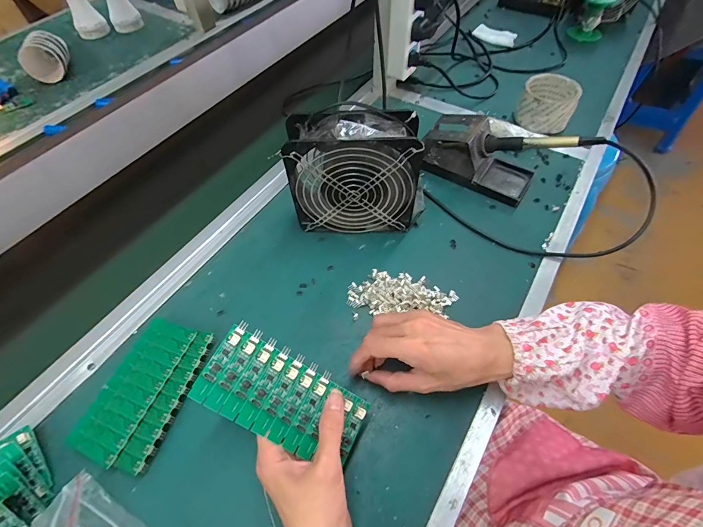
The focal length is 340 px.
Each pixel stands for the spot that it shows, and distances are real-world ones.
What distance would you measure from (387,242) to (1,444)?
449 millimetres

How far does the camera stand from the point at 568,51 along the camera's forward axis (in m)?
0.722

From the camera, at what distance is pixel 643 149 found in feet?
5.537

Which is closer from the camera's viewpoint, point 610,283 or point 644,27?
point 644,27

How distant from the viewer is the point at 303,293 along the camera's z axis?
16.71 inches

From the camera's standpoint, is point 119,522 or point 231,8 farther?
point 231,8

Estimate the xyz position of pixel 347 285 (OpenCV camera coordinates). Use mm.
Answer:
(-5, 28, 428)

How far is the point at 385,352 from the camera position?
0.307 metres

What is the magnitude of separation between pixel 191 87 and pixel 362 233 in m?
0.405

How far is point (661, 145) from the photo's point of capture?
1704 mm

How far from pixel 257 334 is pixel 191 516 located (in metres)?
0.181

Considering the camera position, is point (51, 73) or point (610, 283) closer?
point (51, 73)

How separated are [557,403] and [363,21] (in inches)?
21.54

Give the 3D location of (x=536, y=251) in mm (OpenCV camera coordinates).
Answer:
(239, -15, 442)

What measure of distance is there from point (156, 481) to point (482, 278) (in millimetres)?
404

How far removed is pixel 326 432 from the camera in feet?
0.873

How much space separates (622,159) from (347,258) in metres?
1.753

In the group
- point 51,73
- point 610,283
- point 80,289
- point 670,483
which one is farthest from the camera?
point 610,283

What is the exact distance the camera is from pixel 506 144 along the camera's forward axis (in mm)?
464

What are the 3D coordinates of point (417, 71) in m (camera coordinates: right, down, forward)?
(0.123, -0.358, 0.639)

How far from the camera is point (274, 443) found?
0.274 meters

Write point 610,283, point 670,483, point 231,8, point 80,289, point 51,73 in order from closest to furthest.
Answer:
point 670,483
point 80,289
point 51,73
point 231,8
point 610,283

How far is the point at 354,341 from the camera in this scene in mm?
389
